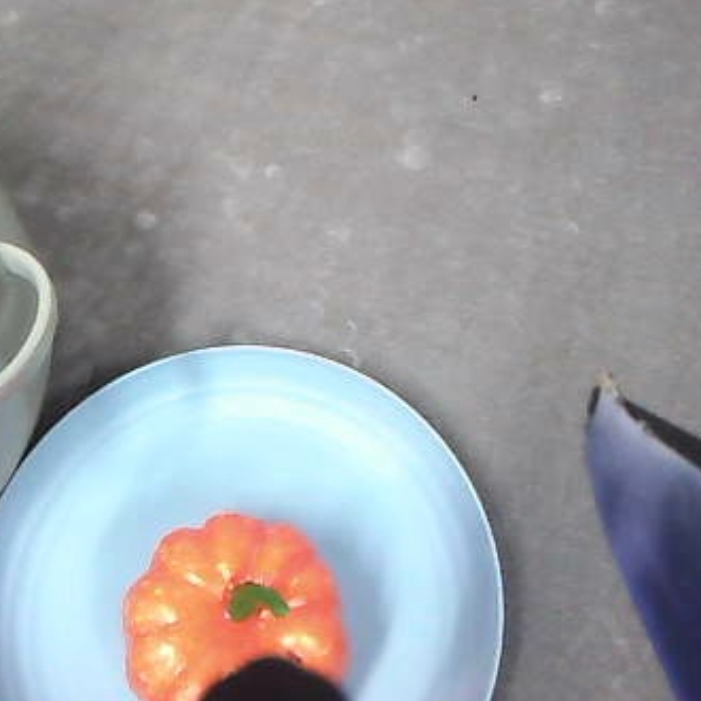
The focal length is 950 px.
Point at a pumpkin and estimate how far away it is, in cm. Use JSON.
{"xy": [234, 625], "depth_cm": 31.4}
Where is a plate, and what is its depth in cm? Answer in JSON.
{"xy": [386, 462], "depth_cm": 39.6}
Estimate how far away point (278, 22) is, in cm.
58.1
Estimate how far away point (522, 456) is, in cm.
40.2
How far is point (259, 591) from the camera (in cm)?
31.3
